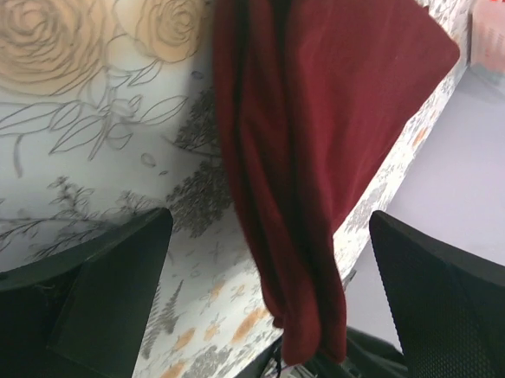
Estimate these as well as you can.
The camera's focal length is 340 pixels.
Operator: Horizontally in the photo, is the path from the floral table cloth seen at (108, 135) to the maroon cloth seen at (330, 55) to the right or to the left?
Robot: right
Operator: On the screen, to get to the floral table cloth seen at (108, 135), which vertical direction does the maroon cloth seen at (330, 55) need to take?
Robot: down
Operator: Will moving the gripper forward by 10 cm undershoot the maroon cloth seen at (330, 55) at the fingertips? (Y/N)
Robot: N
